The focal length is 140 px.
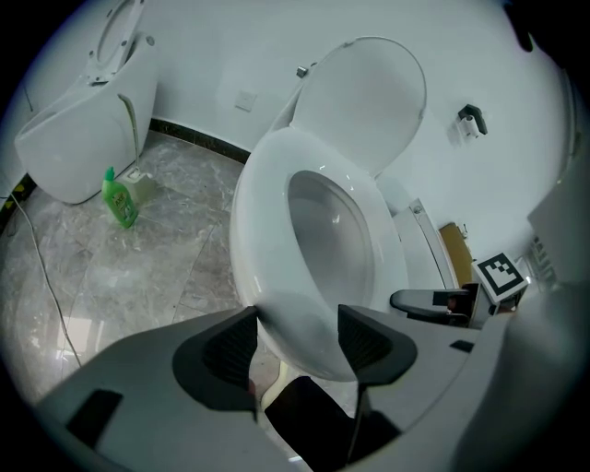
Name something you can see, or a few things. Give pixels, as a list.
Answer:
- lid (369, 102)

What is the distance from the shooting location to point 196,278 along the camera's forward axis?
39.2 centimetres

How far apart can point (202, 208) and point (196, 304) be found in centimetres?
37.0

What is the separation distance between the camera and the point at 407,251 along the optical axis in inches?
24.72

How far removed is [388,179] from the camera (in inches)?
28.63

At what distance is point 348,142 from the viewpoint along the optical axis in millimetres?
342

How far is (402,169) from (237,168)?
3.153 ft

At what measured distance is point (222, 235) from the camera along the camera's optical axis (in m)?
0.50

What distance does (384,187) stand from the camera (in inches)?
30.54

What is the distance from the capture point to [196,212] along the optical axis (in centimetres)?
48.8

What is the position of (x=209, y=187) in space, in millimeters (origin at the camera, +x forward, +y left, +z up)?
(570, 404, 233)

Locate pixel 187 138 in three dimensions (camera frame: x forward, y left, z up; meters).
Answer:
(0.613, 0.661, 0.601)

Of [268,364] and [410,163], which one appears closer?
[268,364]

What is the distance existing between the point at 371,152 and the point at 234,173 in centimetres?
65.9

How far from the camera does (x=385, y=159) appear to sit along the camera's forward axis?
361 millimetres

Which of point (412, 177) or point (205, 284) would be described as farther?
point (412, 177)

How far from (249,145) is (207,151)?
0.26 m

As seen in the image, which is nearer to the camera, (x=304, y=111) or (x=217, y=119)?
(x=304, y=111)
